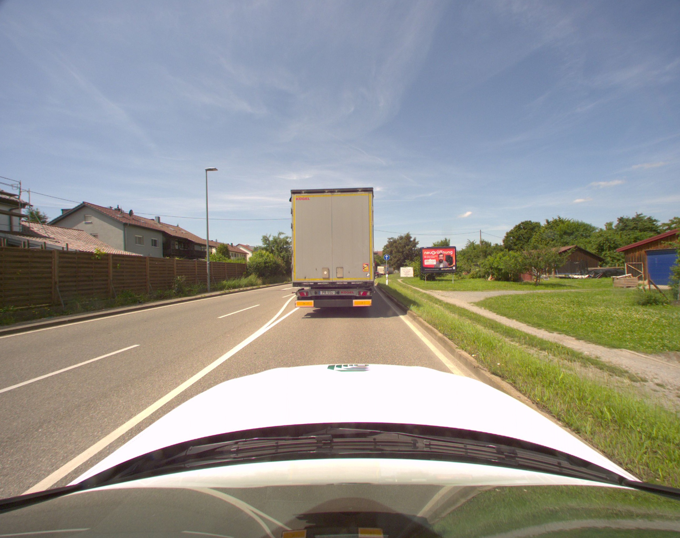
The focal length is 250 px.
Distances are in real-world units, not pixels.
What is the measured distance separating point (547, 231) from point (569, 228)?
4.11 meters

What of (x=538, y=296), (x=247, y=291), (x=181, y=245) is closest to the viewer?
(x=538, y=296)

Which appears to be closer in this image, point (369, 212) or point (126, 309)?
point (369, 212)

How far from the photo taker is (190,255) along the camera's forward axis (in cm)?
4194

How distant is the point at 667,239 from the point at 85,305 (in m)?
40.5

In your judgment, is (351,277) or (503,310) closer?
(351,277)

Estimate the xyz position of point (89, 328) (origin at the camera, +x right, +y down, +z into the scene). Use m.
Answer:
(-6.84, 1.61, 6.80)

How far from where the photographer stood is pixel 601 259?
3698 cm

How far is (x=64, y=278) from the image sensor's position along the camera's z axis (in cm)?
869

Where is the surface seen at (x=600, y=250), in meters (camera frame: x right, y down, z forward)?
(39.78, -2.66, 39.57)

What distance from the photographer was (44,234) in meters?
21.9

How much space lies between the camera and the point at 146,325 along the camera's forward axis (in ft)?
23.9

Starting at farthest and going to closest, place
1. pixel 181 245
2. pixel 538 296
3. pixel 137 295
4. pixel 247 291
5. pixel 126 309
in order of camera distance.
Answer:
pixel 181 245 > pixel 247 291 > pixel 538 296 > pixel 137 295 > pixel 126 309

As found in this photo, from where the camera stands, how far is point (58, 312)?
829cm

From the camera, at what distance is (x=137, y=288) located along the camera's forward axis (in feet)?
38.1

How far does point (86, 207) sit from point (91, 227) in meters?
2.41

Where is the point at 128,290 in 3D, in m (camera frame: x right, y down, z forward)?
(-9.43, 1.00, 11.07)

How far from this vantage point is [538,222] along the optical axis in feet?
206

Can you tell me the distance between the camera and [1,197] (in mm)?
18056

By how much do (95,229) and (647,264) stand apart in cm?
6012

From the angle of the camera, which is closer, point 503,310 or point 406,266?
point 503,310

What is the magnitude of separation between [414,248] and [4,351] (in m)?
51.0

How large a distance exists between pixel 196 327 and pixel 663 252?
121ft
